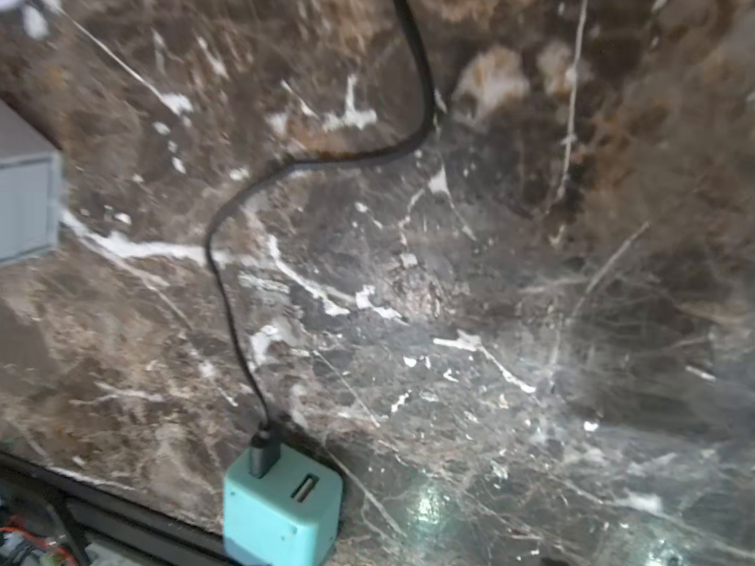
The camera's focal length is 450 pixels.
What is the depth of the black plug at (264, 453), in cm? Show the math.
Real size ≈ 2.0 cm
Opposite edges: (263, 476), (267, 422)
Size in the image = √((267 − 263)² + (476 − 422)²) = 54 px
Depth = focal length × real size / size in the image = 450 × 2.0 / 54 = 16.7 cm
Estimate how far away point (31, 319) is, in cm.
22.1
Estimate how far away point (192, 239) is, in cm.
15.1
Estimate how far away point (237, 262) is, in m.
0.15
